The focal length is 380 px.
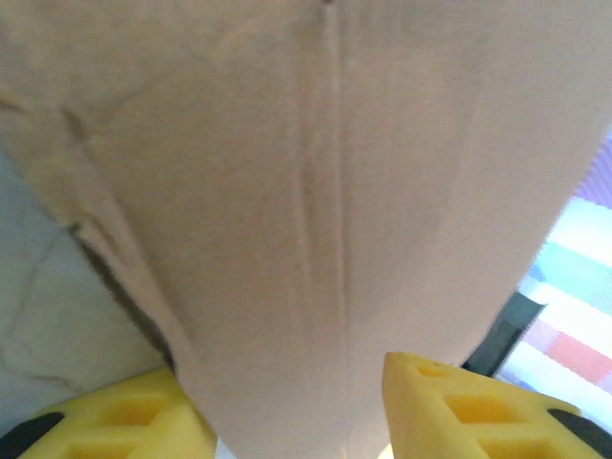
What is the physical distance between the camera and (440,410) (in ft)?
0.208

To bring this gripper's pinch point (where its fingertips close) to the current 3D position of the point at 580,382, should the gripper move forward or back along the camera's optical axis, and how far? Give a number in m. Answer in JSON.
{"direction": "forward", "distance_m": 0.577}

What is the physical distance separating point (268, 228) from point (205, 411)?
41 millimetres

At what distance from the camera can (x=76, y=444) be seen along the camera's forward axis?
2.26 inches

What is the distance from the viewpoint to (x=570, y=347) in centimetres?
64.1

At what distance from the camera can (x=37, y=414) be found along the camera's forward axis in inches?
2.49

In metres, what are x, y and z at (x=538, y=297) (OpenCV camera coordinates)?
(0.401, 0.113, 0.626)

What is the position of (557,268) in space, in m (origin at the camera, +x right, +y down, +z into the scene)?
(0.392, 0.057, 0.568)

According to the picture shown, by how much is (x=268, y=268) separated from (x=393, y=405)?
0.044 meters

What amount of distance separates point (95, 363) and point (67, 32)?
54mm

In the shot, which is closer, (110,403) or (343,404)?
(110,403)

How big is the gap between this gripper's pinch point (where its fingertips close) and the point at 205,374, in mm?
27

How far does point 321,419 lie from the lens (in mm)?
119

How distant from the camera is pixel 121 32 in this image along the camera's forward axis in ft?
0.132

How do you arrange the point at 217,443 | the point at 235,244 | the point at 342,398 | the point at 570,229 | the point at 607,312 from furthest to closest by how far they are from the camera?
the point at 607,312, the point at 570,229, the point at 342,398, the point at 217,443, the point at 235,244

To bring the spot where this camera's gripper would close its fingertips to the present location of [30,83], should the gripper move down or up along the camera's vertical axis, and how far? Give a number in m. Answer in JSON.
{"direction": "up", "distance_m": 0.051}

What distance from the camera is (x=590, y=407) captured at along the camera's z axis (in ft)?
2.267

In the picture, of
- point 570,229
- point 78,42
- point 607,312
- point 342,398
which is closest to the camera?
point 78,42

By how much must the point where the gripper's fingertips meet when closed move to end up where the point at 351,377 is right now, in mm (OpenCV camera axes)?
(15, 11, 25)

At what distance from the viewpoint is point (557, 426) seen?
0.058 metres

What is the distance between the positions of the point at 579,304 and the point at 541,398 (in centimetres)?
64.8

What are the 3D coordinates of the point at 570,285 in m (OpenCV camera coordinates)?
(0.414, 0.084, 0.569)

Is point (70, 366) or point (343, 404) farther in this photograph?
point (343, 404)

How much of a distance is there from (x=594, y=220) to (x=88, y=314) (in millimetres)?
599

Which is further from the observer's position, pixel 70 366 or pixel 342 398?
pixel 342 398

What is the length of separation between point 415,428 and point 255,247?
1.76 inches

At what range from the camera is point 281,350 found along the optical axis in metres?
0.086
